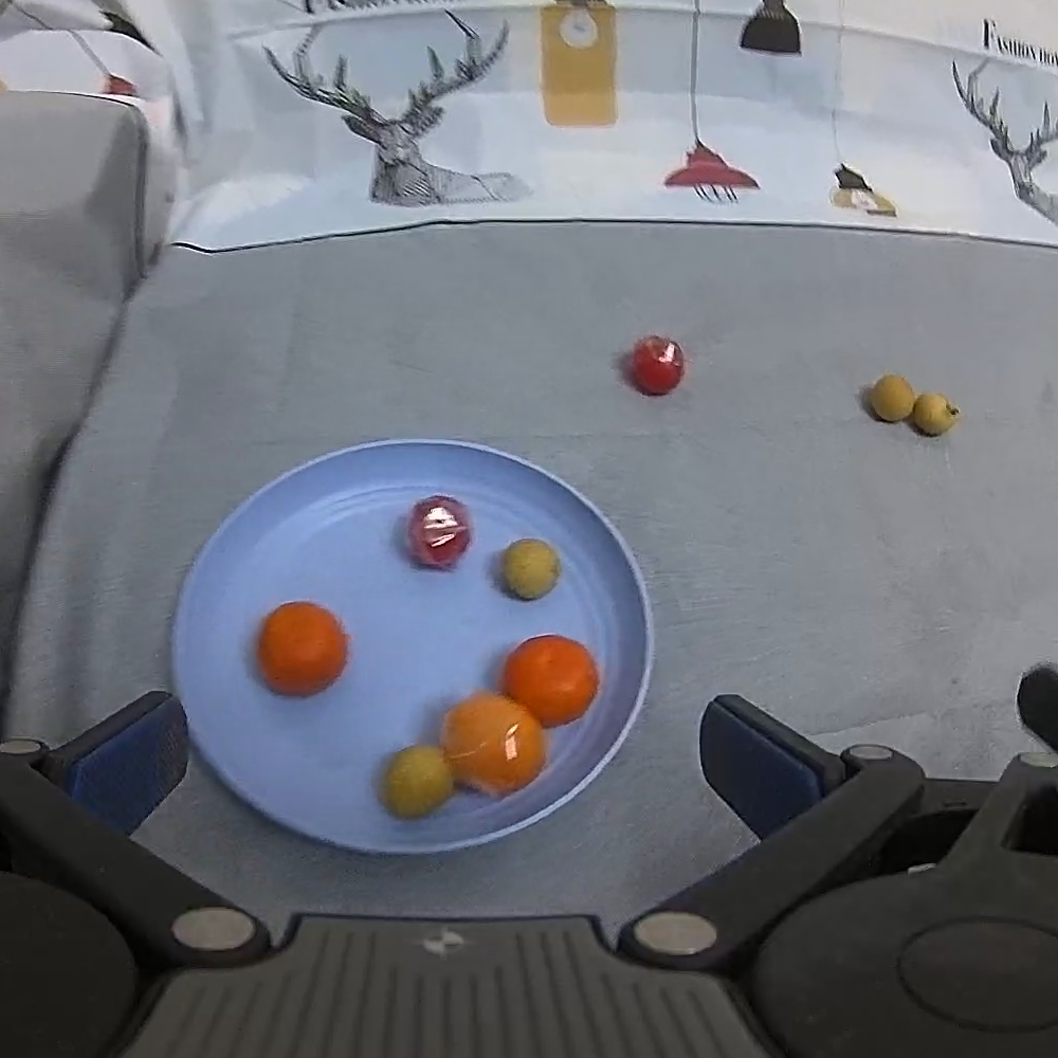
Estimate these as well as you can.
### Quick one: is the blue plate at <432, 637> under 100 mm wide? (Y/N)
N

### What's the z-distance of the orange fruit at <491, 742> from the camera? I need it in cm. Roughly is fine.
28 cm

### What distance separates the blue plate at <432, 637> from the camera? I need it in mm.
337 mm

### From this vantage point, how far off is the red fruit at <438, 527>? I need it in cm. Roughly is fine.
35 cm

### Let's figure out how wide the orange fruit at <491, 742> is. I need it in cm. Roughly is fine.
4 cm

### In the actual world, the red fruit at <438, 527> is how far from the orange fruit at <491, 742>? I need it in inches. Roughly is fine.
4 in

